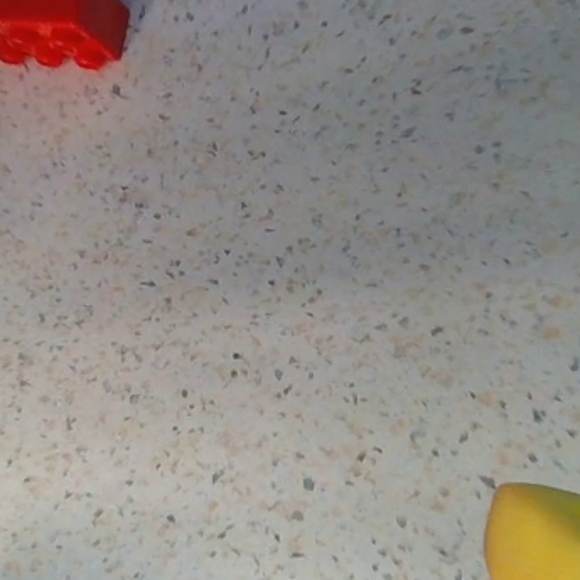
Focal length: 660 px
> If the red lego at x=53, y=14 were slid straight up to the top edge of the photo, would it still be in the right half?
no
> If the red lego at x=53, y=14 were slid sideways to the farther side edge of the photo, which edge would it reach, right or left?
right
